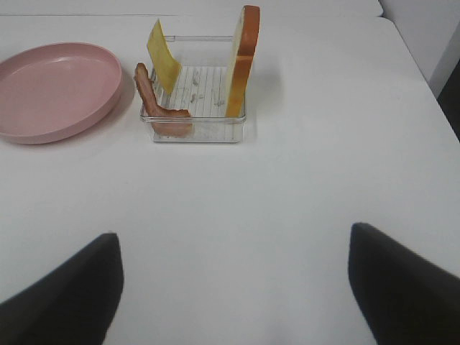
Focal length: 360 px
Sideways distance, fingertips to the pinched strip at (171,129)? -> In the left-right direction, the pinched strip at (171,129) is displaced from the claw by 6.9 centimeters to the left.
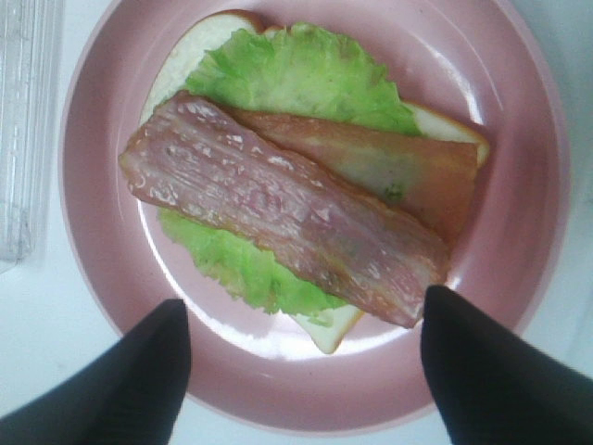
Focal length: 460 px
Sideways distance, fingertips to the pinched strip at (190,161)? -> In the left-right direction, the pinched strip at (190,161) is displaced from the claw by 4.2 centimeters to the left.
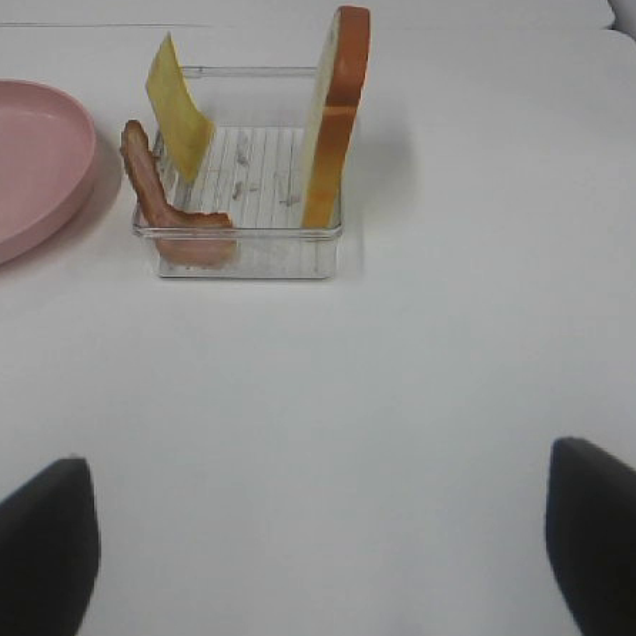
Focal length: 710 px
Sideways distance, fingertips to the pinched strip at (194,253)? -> In the left-right direction, the pinched strip at (194,253) is displaced from the claw by 6.9 centimeters to the left.
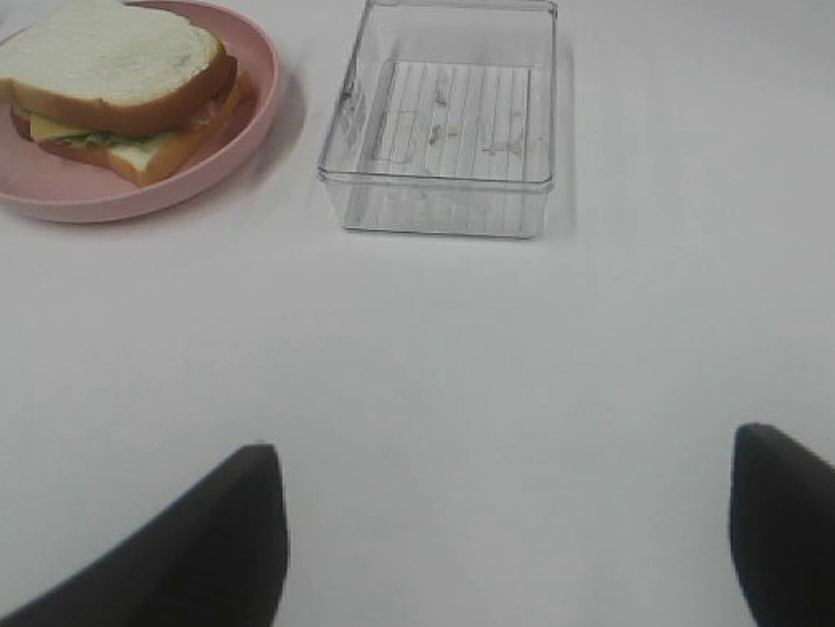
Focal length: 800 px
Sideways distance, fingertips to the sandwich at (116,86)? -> In the left-right direction, the sandwich at (116,86) is displaced from the claw by 21.7 centimeters to the left.
